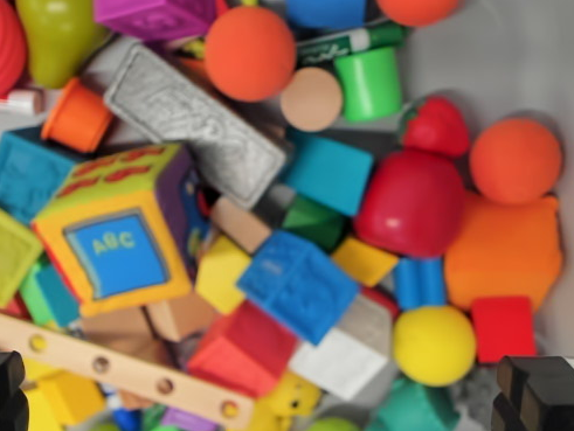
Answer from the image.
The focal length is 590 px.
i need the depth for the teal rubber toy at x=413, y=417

45.6 centimeters

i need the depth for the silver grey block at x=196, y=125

39.7 centimeters

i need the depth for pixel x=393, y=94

41.4 centimeters

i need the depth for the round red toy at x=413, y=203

39.7 centimeters

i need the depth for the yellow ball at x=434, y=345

43.6 centimeters

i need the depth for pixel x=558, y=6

42.2 centimeters

